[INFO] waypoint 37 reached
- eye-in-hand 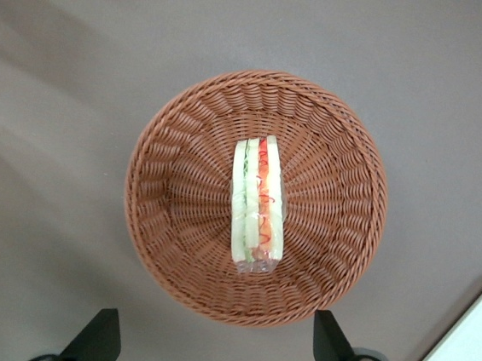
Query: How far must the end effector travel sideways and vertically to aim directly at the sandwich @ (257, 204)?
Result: Right 0.026 meters / up 0.029 meters.
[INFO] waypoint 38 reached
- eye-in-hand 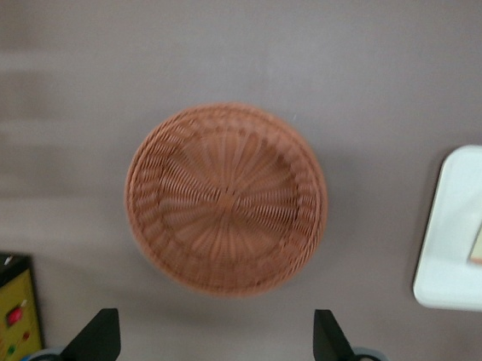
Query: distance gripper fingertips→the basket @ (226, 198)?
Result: 0.364 meters.
